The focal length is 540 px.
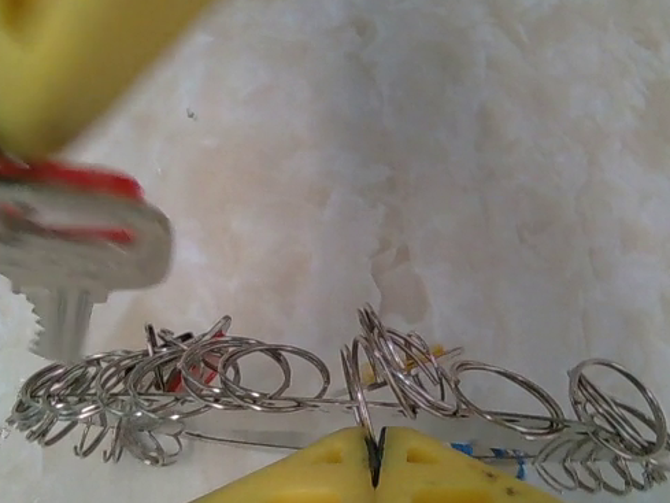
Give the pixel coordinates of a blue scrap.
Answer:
[463, 448]

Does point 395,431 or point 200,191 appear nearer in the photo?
point 395,431

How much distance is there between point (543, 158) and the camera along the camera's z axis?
302mm

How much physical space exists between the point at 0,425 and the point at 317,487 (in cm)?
17.9

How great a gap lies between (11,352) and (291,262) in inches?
4.47

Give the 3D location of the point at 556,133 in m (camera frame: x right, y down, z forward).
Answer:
(0.132, -0.070, 0.311)

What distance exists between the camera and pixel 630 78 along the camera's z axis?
343mm

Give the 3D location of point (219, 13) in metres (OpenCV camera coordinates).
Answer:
(-0.059, -0.123, 0.282)

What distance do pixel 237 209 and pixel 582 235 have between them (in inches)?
7.39

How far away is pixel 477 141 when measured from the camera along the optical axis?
295 millimetres

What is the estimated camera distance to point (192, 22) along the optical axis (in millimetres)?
64

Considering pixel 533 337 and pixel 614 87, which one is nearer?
pixel 533 337

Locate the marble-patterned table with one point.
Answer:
(593, 128)

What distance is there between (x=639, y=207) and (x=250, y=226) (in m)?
0.23

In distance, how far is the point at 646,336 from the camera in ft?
0.92

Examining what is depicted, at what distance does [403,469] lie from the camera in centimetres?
7.5

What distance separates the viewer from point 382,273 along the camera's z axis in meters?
0.26

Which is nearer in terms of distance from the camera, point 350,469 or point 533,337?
point 350,469

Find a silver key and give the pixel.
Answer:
(67, 244)

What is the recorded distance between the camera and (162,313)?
0.23 meters
